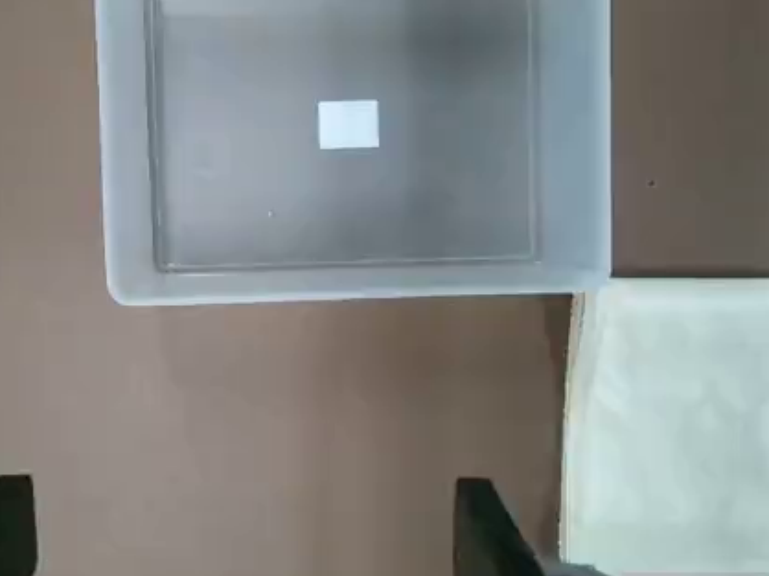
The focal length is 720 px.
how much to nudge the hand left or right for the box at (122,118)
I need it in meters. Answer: From here, 0.107 m left.
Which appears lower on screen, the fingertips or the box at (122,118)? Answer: In the picture, the fingertips appear lower than the box at (122,118).
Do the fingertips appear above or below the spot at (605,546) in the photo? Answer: The fingertips appear above the spot at (605,546) in the photo.
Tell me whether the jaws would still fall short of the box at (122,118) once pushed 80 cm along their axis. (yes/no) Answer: No.
